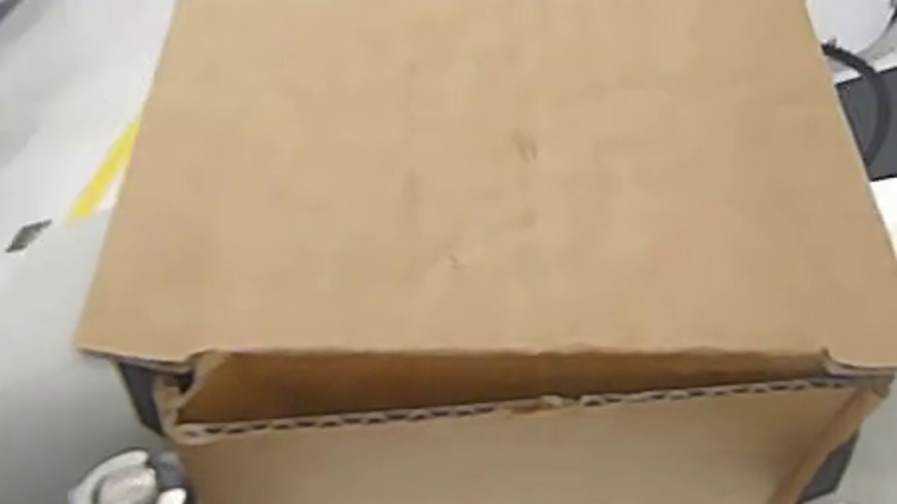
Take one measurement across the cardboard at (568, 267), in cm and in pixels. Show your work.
Actual size ≈ 8.3 cm
Edge pixels: (99, 267), (896, 267)
Size in pixels = 896 - 99 = 797 px
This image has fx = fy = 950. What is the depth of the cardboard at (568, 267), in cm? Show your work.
Depth = focal length × actual size / size in pixels = 950 × 8.3 / 797 = 9.9 cm
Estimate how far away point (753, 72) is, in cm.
11.5
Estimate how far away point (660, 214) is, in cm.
10.1
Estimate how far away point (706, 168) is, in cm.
10.6
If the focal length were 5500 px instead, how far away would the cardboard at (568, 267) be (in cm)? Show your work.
Depth = focal length × actual size / size in pixels = 5500 × 8.3 / 797 = 57.3 cm
